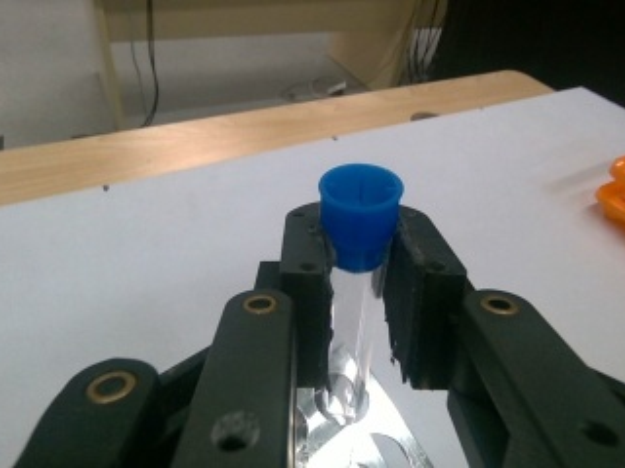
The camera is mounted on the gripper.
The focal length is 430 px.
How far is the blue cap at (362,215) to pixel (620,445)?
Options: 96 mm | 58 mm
58 mm

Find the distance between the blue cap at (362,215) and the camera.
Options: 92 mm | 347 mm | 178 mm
92 mm

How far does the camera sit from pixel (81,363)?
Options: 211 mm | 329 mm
211 mm

